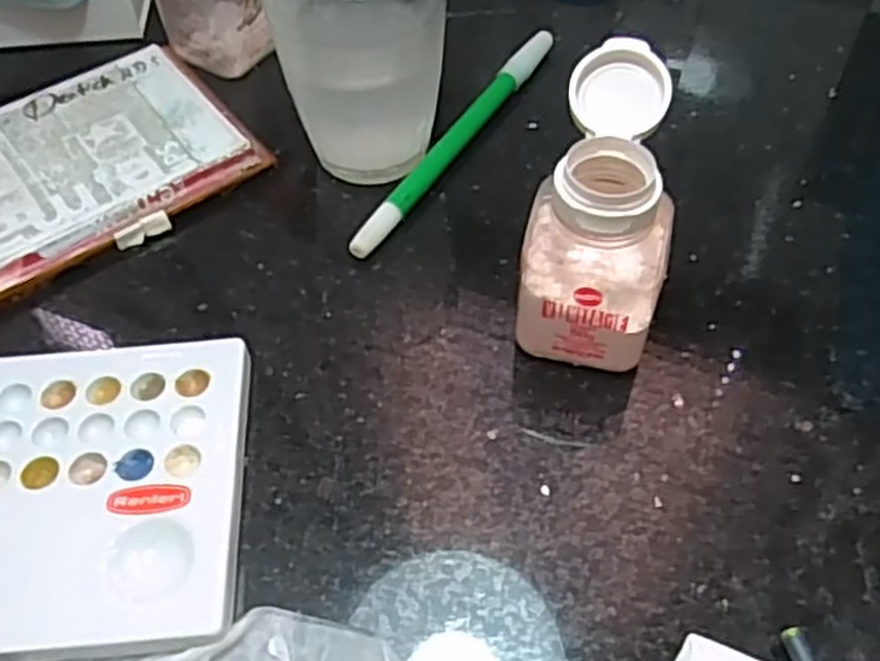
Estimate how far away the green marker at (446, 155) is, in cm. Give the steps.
Edges: (550, 32), (352, 255)
Actual size across the line of sight ≈ 11.8 cm
Apparent size = √((550 - 352)² + (255 - 32)²) = 298 px
Focal length ≈ 820 px
Depth = focal length · actual size / apparent size = 820 · 11.8 / 298 = 32.5 cm
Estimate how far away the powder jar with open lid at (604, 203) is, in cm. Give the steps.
Edges: (640, 39), (575, 366)
Actual size across the line of sight ≈ 10.2 cm
Apparent size = √((640 - 575)² + (366 - 39)²) = 333 px
Depth = focal length · actual size / apparent size = 820 · 10.2 / 333 = 25.1 cm
